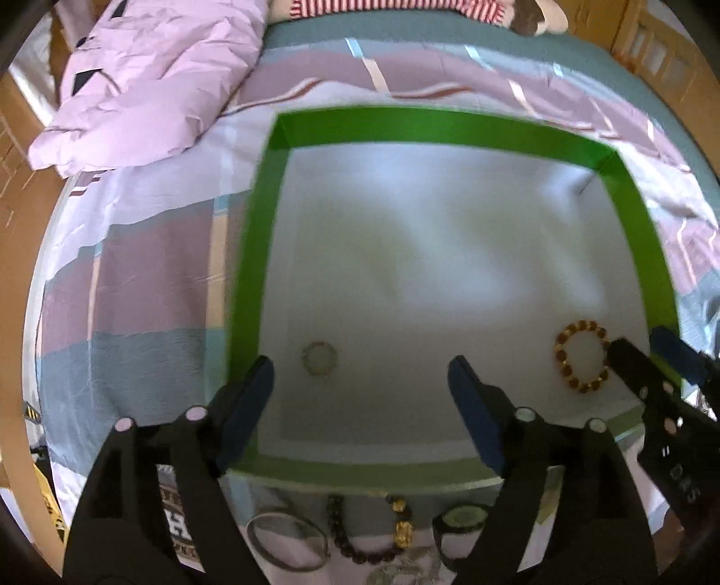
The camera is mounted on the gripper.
- Which one is closer to the lens, the point at 358,377 or the point at 231,96, in this image? Tell me briefly.
- It's the point at 358,377.
- What's the z-distance of the point at 481,291 from the camera? Tell me briefly.
- I'd estimate 6.9 inches.
- Depth reading at the point at 371,132? Tell me briefly.
- Around 6.5 inches.
- How far is the point at 150,212 from me, looking through this camera? Tell me briefly.
- About 8.8 inches from the camera.
- The point at 128,297 vs the point at 571,423: how much deeper into the scene is the first? Tell me briefly.
- The point at 128,297 sits 2.1 inches further back.
- So how far is the point at 371,132 from the point at 571,423? Tell me briefly.
- It comes to 9.9 inches.
- How far does the point at 481,291 sit from the point at 150,212? Tell me briefly.
- Around 12.5 inches.
- Give me the direct distance from the point at 358,377 to the point at 128,297. Tell me briefly.
- Estimated: 8.7 inches.
